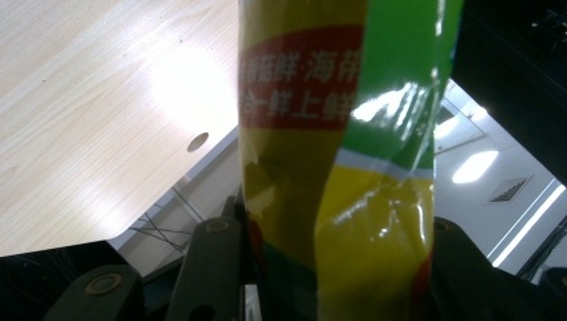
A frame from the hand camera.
Prompt: What depth does the camera see the spot at (94, 169) at?
Response: 38.1 centimetres.

Prompt: Compare the pouch seen at (341, 166) with the spot at (234, 98): which one is closer to the camera?
Response: The pouch seen at (341, 166).

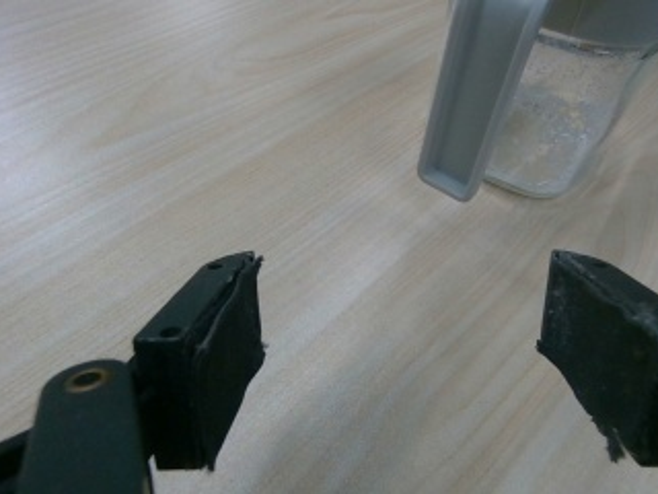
Prompt: What depth does the camera see the spot at (177, 357) at?
Response: 6.6 centimetres.

Prompt: Compare the jar seen at (560, 114) with the spot at (412, 462): which one is closer to the camera?
Response: The spot at (412, 462).

